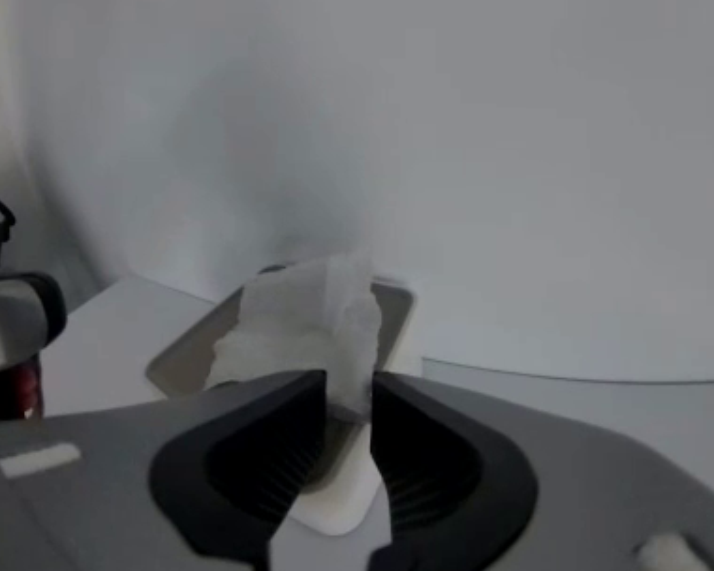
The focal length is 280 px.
Of point x=528, y=145 and point x=250, y=77, the more remote from the camera is point x=250, y=77.
The photo places point x=374, y=46 at a depth of 12.1 centimetres.
For point x=106, y=230 versus point x=493, y=213, the deeper object is point x=106, y=230.
The camera depth at point x=141, y=352 is 29.5 centimetres.
The camera depth at point x=299, y=136 is 17.1 centimetres.
